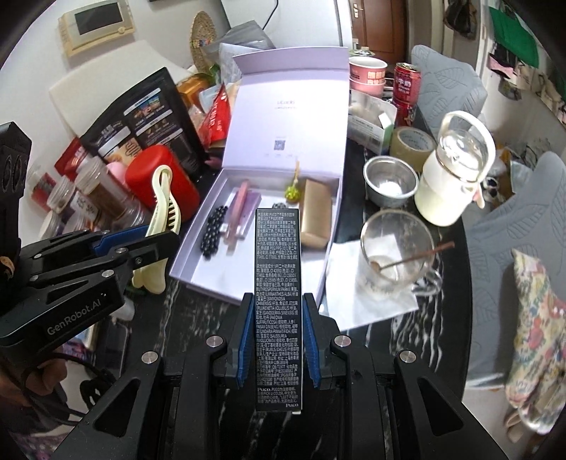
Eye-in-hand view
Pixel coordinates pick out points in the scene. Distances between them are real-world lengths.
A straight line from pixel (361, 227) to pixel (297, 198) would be 119 millimeters long.
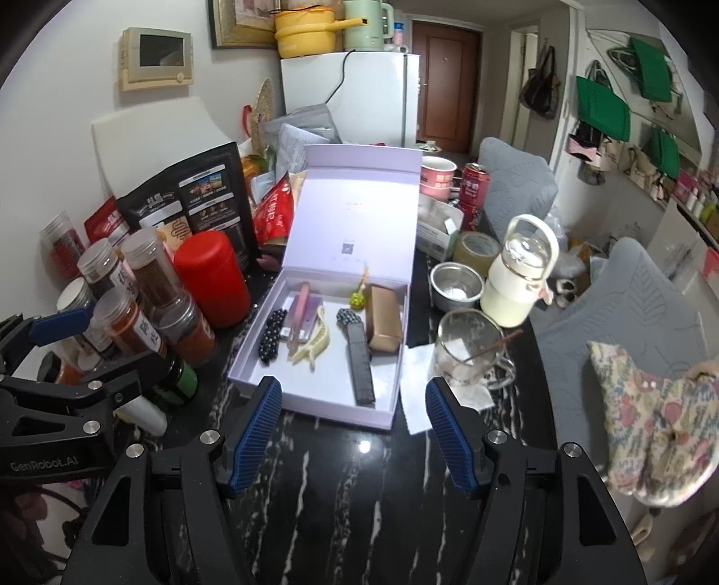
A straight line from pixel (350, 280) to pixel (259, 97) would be 517 millimeters long.
